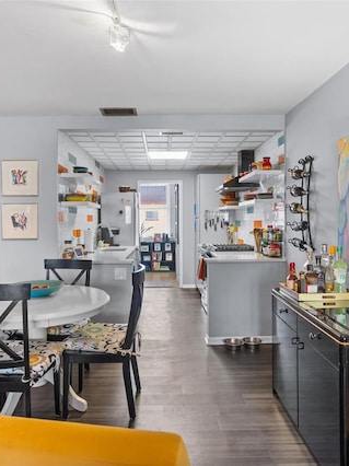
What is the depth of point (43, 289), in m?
2.659
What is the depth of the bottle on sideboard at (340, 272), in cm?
224.8
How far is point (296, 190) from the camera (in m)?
3.355
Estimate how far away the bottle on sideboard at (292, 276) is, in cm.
241.5
